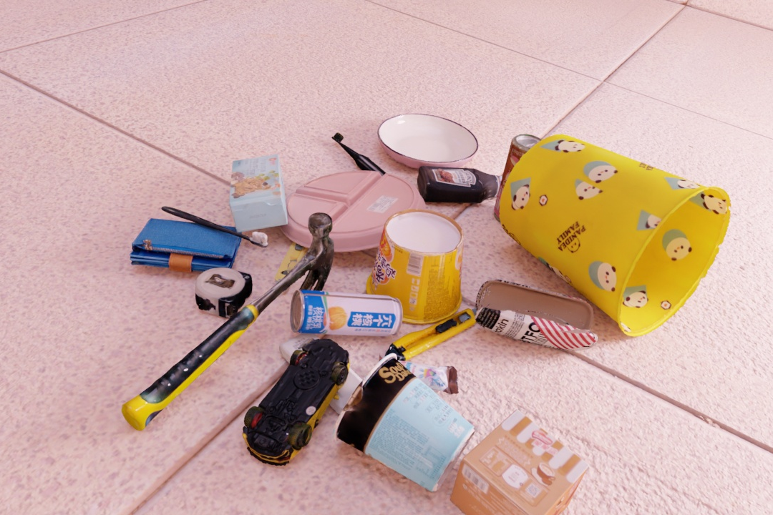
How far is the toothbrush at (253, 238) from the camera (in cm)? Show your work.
Opposite edges: (165, 206), (267, 242)
Real span across the view ≈ 15.4 cm
Span in pixels = √((267 - 165)² + (242 - 206)²) = 108 px
Focal length ≈ 660 px
Distance = focal length · real span / span in pixels = 660 · 15.4 / 108 = 94.1 cm
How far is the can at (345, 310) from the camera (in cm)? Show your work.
Opposite edges: (290, 311), (402, 316)
Real span across the view ≈ 14.2 cm
Span in pixels = √((402 - 290)² + (316 - 311)²) = 112 px
Distance = focal length · real span / span in pixels = 660 · 14.2 / 112 = 83.7 cm
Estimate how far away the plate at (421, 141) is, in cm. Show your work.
Opposite edges: (380, 142), (476, 137)
Real span across the view ≈ 18.2 cm
Span in pixels = √((476 - 380)² + (142 - 137)²) = 96 px
Distance = focal length · real span / span in pixels = 660 · 18.2 / 96 = 125.1 cm
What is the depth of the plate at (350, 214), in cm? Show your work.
Opposite edges: (287, 207), (425, 207)
Real span across the view ≈ 21.6 cm
Span in pixels = 425 - 287 = 138 px
Distance = focal length · real span / span in pixels = 660 · 21.6 / 138 = 103.3 cm
